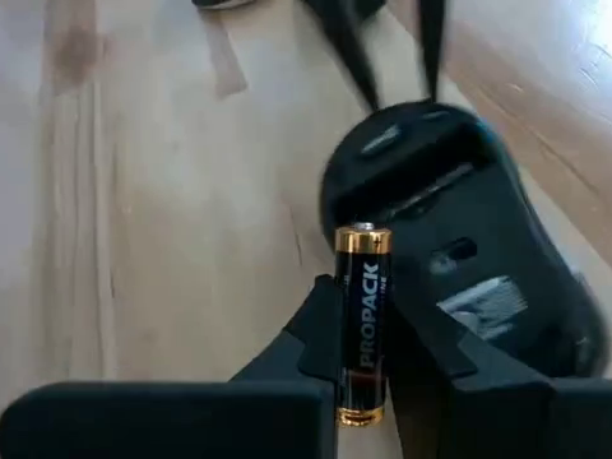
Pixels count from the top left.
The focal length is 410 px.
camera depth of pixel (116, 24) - 320 millimeters.
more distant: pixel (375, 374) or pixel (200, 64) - Pixel (200, 64).
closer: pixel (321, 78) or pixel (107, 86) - Pixel (321, 78).
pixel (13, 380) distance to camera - 182 millimeters.
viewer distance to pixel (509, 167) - 121 millimeters.
